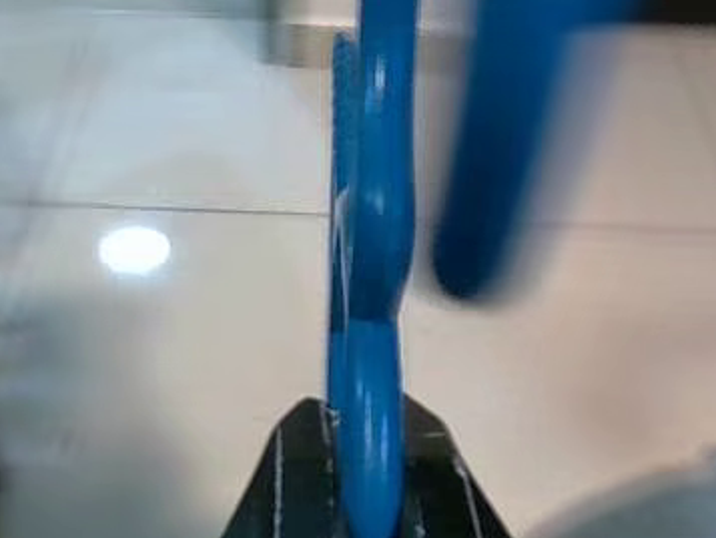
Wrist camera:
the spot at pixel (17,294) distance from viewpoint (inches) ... 43
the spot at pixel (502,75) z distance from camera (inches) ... 3
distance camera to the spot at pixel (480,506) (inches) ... 3
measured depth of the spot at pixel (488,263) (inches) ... 4
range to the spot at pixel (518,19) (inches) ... 3
